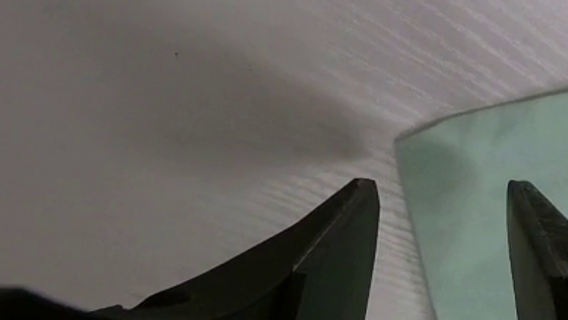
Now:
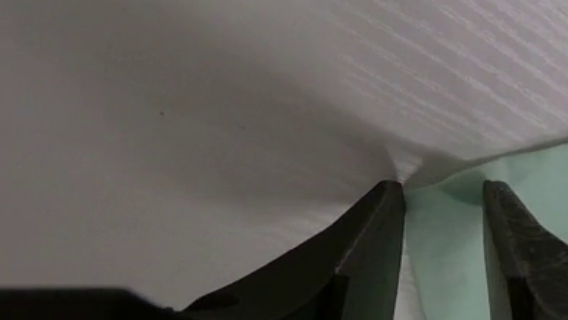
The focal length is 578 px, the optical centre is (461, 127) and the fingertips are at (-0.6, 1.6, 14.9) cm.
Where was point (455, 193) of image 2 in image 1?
[446, 140]
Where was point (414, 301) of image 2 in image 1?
[410, 249]
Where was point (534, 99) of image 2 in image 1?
[523, 50]
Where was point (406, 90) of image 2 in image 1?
[401, 38]
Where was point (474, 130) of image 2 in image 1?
[465, 79]
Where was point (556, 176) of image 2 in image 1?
[544, 127]
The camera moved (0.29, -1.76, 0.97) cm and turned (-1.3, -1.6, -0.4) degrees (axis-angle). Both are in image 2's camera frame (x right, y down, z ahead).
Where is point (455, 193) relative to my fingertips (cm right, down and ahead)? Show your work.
In image 1: (446, 140)
Lens distortion: small
Without the rotation = (446, 140) rotated by (1.3, 1.6, 0.4) degrees = (462, 127)
Shift in y = 127 - 193 = -66 px
Pixels from centre = 127 - 127 = 0 px
Depth = (focal length × move down - pixels from centre × move ahead) / shift = (578 × (-1.76) - 0 × 0.97) / (-66) = (-1017.28 - 0) / (-66) = -1017.28 / (-66) = 15.4 cm
Right of the camera = (x - centre x) × depth / focal length = (455 - 461) × 15.4 / 578 = -0.2 cm
Down from the camera = (y - centre y) × depth / focal length = (193 - 127) × 15.4 / 578 = 1.8 cm
From the fingertips = (right, down, depth) - fingertips = (-0.2, 1.8, 15.4) - (-0.6, 1.6, 14.9) = (0.4, 0.2, 0.5) cm
If I closed now, would that point be between the fingertips? yes
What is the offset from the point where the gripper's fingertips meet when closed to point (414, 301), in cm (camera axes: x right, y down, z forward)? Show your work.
In image 1: (410, 249)
Lens distortion: small
Without the rotation = (410, 249) rotated by (1.3, 1.6, 0.4) degrees = (426, 235)
Shift in y = 235 - 301 = -66 px
Pixels from centre = 235 - 127 = 108 px
Depth = (focal length × move down - pixels from centre × move ahead) / shift = (578 × (-1.76) - 108 × 0.97) / (-66) = (-1017.28 - 104.76) / (-66) = -1122.04 / (-66) = 17.0 cm
Right of the camera = (x - centre x) × depth / focal length = (414 - 461) × 17.0 / 578 = -1.4 cm
Down from the camera = (y - centre y) × depth / focal length = (301 - 127) × 17.0 / 578 = 5.1 cm
From the fingertips = (right, down, depth) - fingertips = (-1.4, 5.1, 17.0) - (-0.6, 1.6, 14.9) = (-0.8, 3.5, 2.1) cm
If I closed now, would that point be between the fingertips? no
